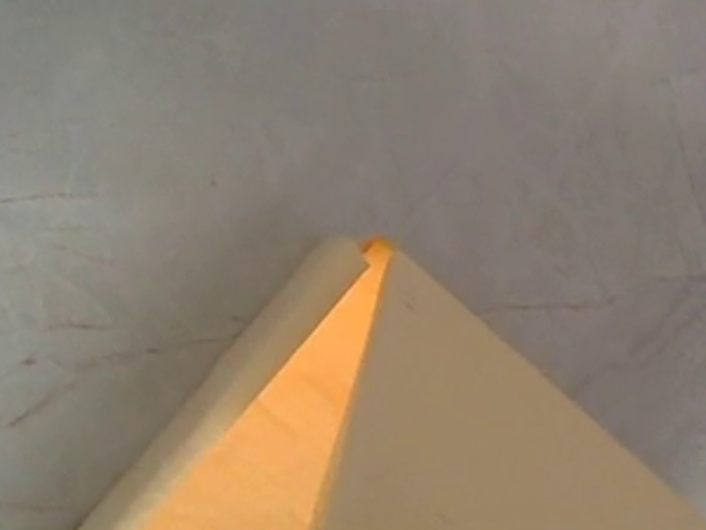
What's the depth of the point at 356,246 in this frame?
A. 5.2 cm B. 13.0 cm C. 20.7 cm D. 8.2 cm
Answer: C
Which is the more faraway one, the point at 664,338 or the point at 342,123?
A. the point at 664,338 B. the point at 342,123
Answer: A
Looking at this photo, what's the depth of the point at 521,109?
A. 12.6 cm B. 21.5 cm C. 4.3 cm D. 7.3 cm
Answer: B
